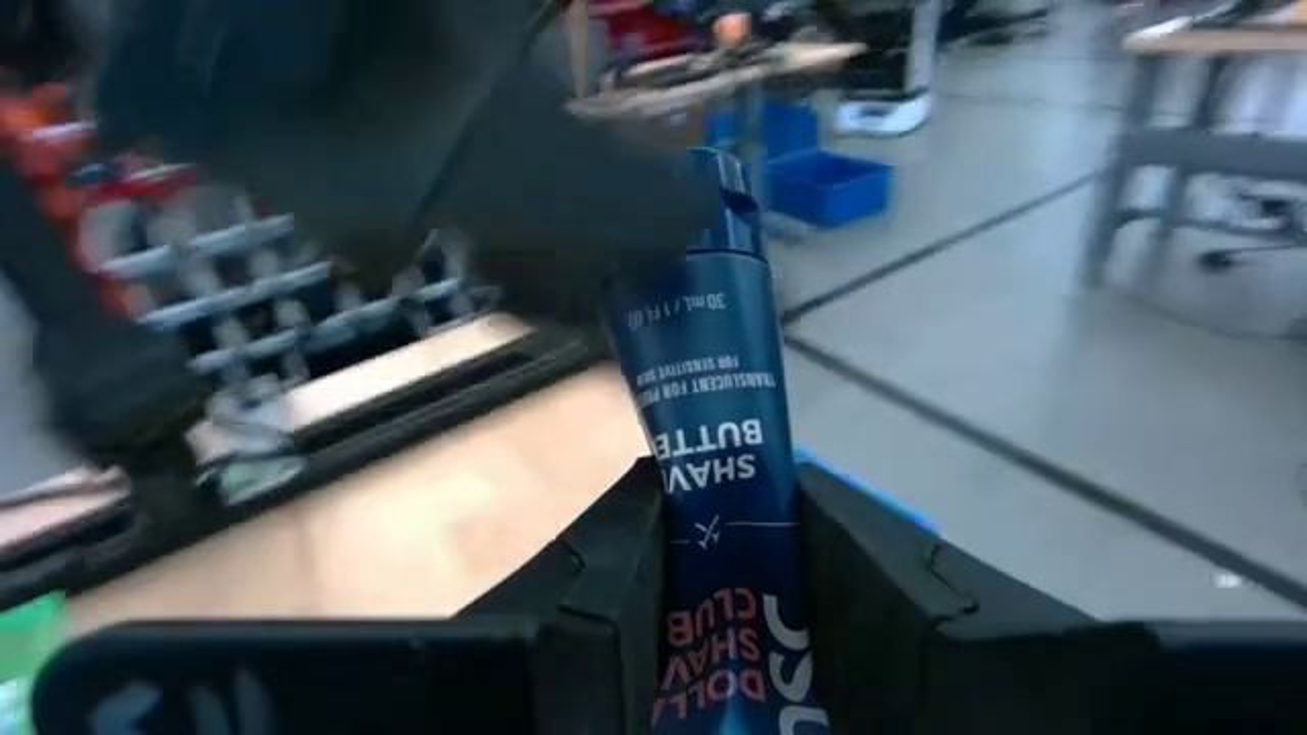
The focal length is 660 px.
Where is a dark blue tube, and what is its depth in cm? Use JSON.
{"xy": [691, 313], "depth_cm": 8.8}
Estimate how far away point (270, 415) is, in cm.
58.8
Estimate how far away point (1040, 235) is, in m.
2.771
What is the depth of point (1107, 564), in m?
1.369
